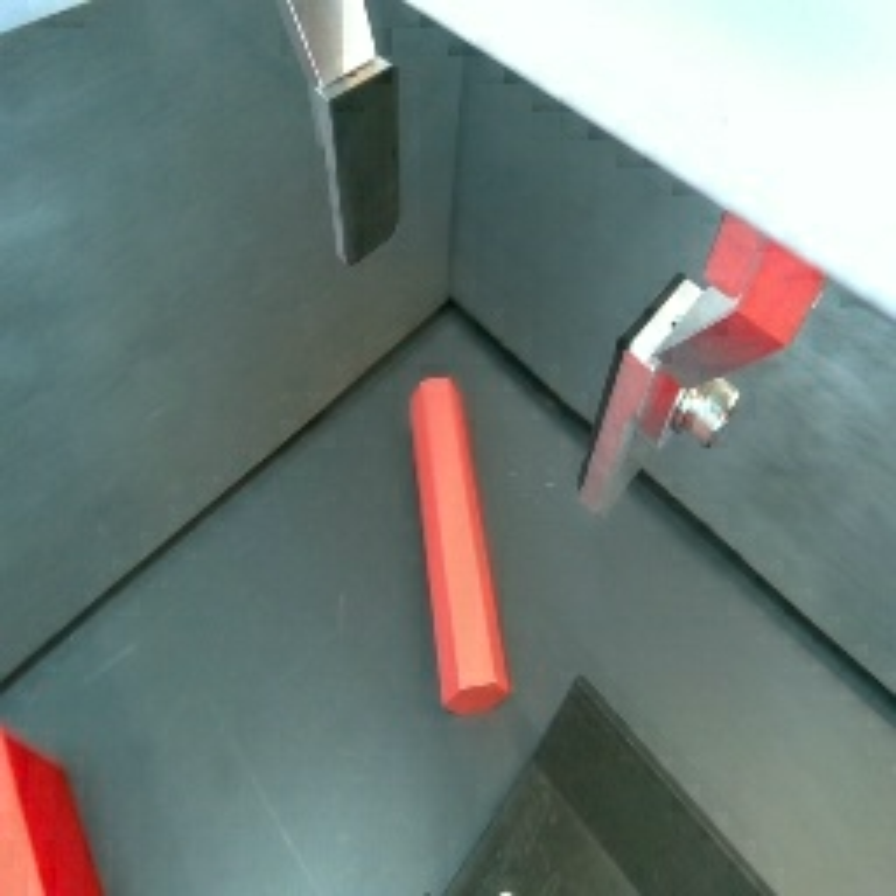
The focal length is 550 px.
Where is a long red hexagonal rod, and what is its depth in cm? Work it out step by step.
Position in the image: (463, 589)
Edges: (427, 549), (486, 541)
Size in pixels = sqrt((486 - 427)^2 + (549 - 541)^2) = 60 px
Actual size: about 3.2 cm
Distance = focal length * actual size / size in pixels = 550 * 3.2 / 60 = 29.3 cm
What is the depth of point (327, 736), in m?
0.275
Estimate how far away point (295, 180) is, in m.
0.348
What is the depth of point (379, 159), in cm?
15.7
